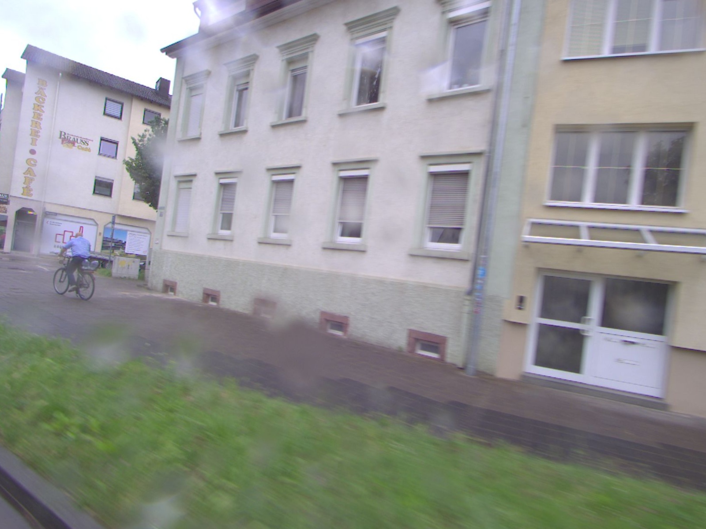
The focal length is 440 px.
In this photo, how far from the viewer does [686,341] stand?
23.3 ft

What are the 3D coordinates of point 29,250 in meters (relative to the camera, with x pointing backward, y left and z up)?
(-34.32, 25.17, 1.04)

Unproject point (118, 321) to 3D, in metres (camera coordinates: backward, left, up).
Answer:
(-8.91, 4.78, -1.13)

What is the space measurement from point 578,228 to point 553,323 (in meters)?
1.75

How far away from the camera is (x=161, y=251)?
16.5m

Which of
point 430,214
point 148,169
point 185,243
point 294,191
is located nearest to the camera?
point 430,214

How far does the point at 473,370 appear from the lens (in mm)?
8080

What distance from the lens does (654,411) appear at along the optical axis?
7047 mm

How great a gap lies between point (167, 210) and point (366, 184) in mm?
9221

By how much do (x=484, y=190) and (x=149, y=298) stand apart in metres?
10.8

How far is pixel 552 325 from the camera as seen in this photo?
8.09m

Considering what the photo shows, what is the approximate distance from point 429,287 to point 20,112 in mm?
38097

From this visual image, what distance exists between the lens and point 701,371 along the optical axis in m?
7.07

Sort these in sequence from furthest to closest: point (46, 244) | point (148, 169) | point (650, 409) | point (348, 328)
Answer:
point (46, 244) > point (148, 169) > point (348, 328) > point (650, 409)

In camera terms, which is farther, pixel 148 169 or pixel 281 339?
pixel 148 169

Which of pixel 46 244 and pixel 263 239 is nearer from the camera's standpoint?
pixel 263 239

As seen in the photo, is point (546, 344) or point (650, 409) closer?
point (650, 409)

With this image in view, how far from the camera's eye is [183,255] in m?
15.4

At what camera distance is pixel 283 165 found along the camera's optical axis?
12699mm

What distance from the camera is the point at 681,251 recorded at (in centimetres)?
637

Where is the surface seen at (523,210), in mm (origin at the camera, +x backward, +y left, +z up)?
(-8261, -3240, 989)

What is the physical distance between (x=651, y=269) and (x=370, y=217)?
5786mm

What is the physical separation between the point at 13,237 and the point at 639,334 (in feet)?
125
